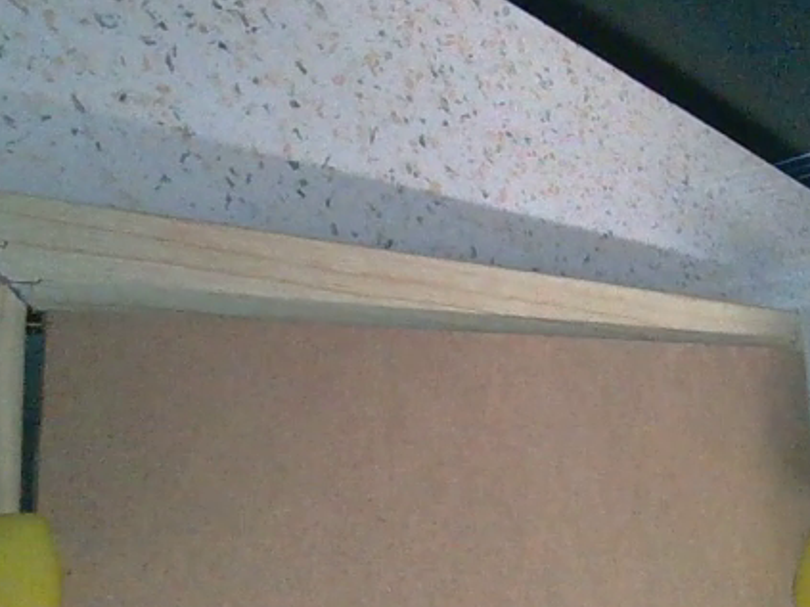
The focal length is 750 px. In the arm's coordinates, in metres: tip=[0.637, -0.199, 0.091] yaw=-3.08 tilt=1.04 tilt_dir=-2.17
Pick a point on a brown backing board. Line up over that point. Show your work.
Brown backing board: at (339, 535)
Spot straight below the gripper: (192, 540)
Error right in the picture ≈ 0.033 m
Error up in the picture ≈ 0.000 m
Picture right, in the arm's axes = (cos(yaw), sin(yaw)) = (cos(-3.08), sin(-3.08)) = (-0.998, -0.062)
Picture up, in the arm's axes = (-sin(yaw), cos(yaw)) = (0.062, -0.998)
Move = error right × picture right + error up × picture up = 0.033 × (-0.998, -0.062) + 0.000 × (0.062, -0.998) = (-0.033, -0.002) m
Goal = tip + move = (0.637, -0.199) + (-0.033, -0.002) = (0.604, -0.201) m
Length of the move = √((-0.033)² + (-0.002)²) = 0.033 m
Lined up already (within 0.02 m)? 0.033 ≥ 0.02, so no
